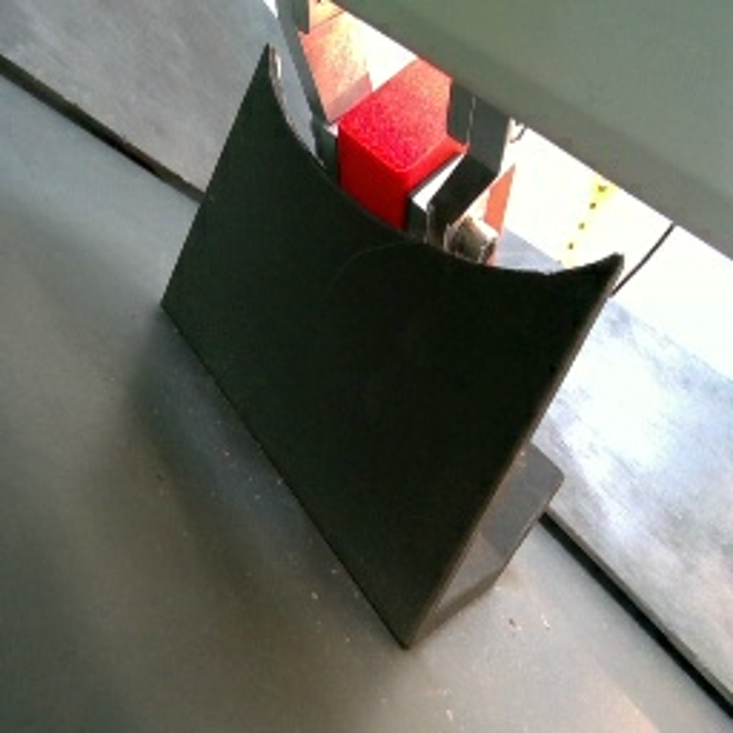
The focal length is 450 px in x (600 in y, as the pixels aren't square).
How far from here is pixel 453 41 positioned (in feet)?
0.246

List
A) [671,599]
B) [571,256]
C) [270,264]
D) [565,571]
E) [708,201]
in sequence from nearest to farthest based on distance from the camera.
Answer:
[708,201]
[270,264]
[565,571]
[671,599]
[571,256]

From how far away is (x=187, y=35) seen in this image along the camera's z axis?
378 mm

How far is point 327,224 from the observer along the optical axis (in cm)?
12.2

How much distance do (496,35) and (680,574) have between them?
0.293 metres

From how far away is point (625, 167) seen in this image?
6.4 cm

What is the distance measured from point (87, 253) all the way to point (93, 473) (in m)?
0.093

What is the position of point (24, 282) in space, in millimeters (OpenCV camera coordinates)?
(-81, -16, 107)

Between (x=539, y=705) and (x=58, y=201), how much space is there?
200mm

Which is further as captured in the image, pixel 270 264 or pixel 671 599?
pixel 671 599

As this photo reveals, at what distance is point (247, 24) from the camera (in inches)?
17.58

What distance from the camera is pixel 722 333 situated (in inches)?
17.37

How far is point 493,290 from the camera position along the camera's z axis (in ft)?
0.317

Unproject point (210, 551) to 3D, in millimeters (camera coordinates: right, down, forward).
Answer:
(-27, 25, 81)

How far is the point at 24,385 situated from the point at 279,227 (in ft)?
0.235

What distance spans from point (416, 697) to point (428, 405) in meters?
0.045

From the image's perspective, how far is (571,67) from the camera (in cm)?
6.3

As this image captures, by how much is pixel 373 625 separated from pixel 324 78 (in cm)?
10.2

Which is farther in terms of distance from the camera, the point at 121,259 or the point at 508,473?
the point at 121,259

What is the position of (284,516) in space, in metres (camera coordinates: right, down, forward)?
(-0.017, 0.026, 0.105)

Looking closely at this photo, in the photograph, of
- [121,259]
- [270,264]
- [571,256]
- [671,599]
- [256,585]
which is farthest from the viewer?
[571,256]

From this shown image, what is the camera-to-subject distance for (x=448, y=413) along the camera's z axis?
9.9cm

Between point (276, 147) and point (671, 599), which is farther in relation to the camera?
point (671, 599)
